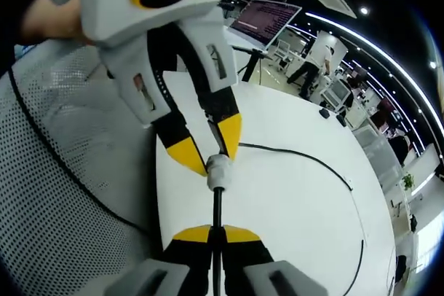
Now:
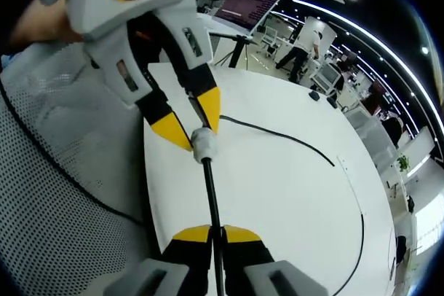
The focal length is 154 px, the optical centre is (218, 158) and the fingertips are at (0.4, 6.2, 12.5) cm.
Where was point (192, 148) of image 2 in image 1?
[206, 174]
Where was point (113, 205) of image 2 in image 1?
[119, 211]
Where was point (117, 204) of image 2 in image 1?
[123, 209]
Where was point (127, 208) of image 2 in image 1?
[132, 214]
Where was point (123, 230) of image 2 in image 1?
[127, 234]
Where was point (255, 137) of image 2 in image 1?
[269, 155]
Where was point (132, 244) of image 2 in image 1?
[135, 251]
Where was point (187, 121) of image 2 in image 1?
[203, 143]
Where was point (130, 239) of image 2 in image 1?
[134, 244]
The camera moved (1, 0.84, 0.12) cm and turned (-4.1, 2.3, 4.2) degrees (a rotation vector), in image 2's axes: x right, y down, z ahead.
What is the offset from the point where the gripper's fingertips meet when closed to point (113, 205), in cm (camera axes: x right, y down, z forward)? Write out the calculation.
Match in image 1: (119, 211)
Lens distortion: too large to triangulate
Depth by eye ≈ 14.8 cm
Right of the camera ≈ -12.7 cm
Down from the camera ≈ 5.7 cm
Offset = (right, down, depth) - fingertips = (-12.7, 5.7, 14.8) - (0.4, 6.2, 12.5) = (-13.1, -0.5, 2.3) cm
Would the fingertips close on that exact spot? no
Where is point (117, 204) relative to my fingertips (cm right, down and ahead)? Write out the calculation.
Match in image 1: (123, 209)
Lens distortion: too large to triangulate
Depth by eye ≈ 15.6 cm
Right of the camera ≈ -12.7 cm
Down from the camera ≈ 5.7 cm
Offset = (right, down, depth) - fingertips = (-12.7, 5.7, 15.6) - (0.4, 6.2, 12.5) = (-13.1, -0.5, 3.1) cm
Would the fingertips close on that exact spot? no
